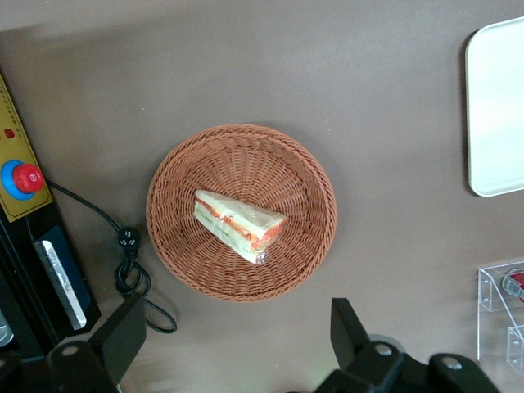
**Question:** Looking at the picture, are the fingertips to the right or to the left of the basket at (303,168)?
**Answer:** left

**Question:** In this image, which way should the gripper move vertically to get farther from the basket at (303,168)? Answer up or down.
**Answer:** down

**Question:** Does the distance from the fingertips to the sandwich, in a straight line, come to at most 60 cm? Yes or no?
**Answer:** yes

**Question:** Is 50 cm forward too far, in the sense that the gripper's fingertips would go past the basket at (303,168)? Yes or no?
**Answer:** yes

